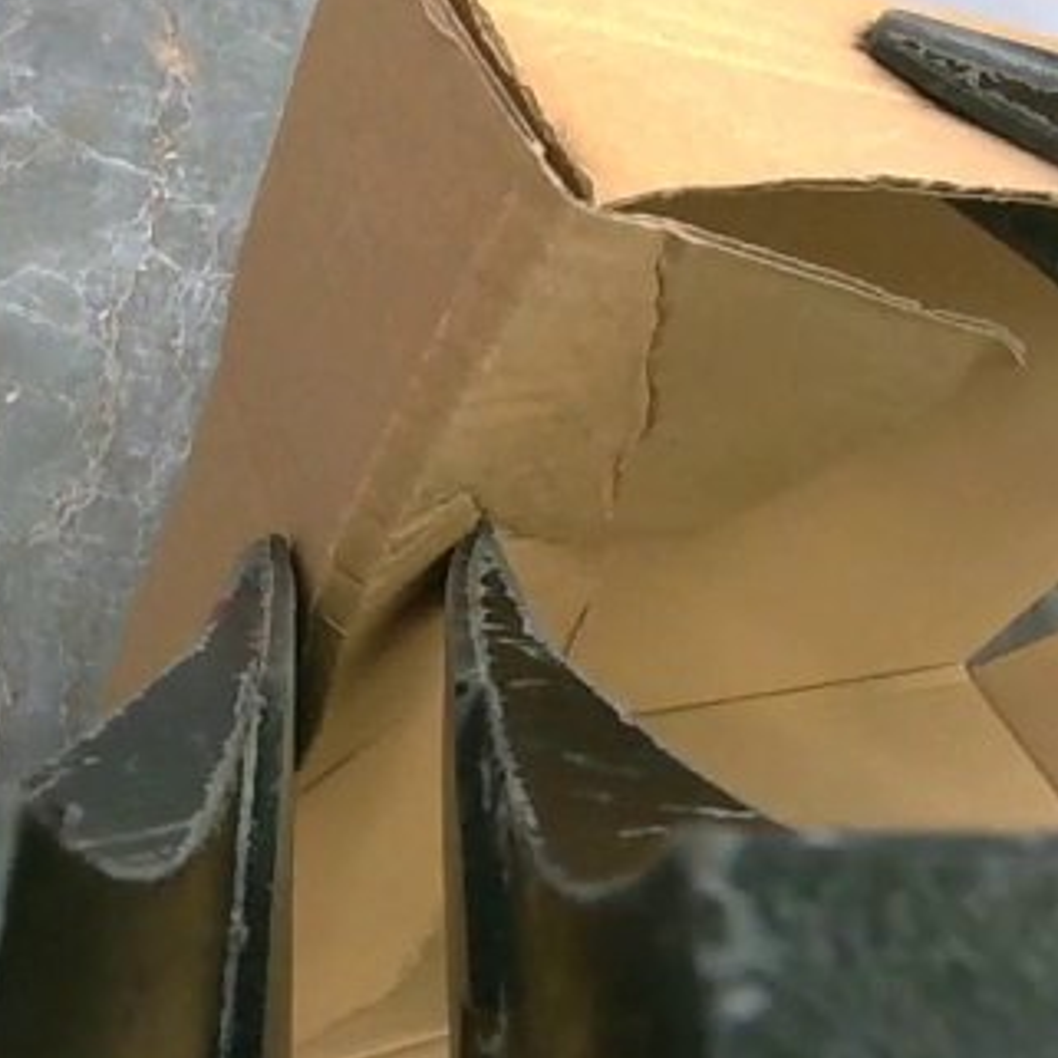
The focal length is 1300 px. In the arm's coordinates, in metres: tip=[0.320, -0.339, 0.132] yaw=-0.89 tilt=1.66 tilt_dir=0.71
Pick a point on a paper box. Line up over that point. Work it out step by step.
Paper box: at (608, 271)
Where the gripper would land: (380, 567)
Offset right in the picture ≈ 0.001 m
Offset up in the picture ≈ -0.007 m (measured in the arm's xy plane; from this camera angle, the point appears above the landing spot)
Picture right, in the arm's axes = (cos(yaw), sin(yaw)) = (cos(-0.89), sin(-0.89)) = (0.629, -0.777)
Picture up, in the arm's axes = (-sin(yaw), cos(yaw)) = (0.777, 0.629)
Move = offset right · picture right + offset up · picture up = 0.001 · (0.629, -0.777) + (-0.007) · (0.777, 0.629) = (-0.005, -0.005) m
Target = tip + move = (0.320, -0.339) + (-0.005, -0.005) = (0.315, -0.344) m
Distance to move = √((-0.005)² + (-0.005)²) = 0.007 m
Already lined up (within 0.02 m)? 0.007 < 0.02, so yes
